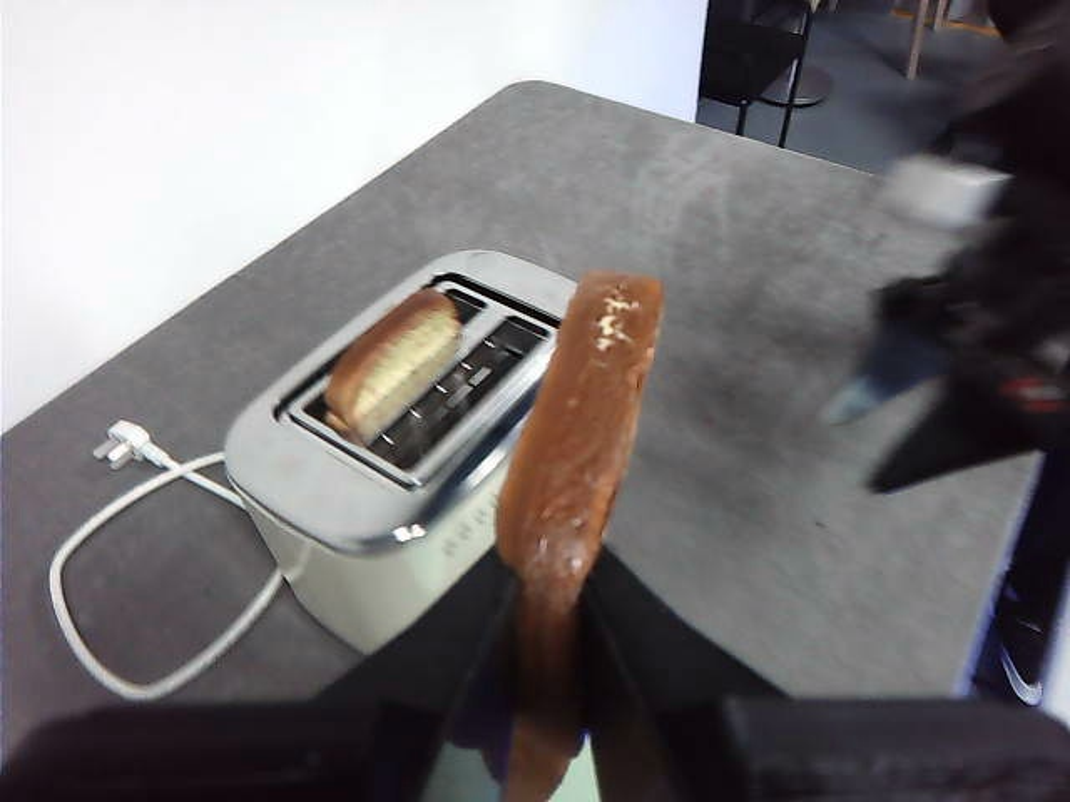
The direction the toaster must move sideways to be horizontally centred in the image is right.
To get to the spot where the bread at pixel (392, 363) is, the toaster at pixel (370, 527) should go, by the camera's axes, 0.002 m right, 0.090 m up and 0.045 m forward.
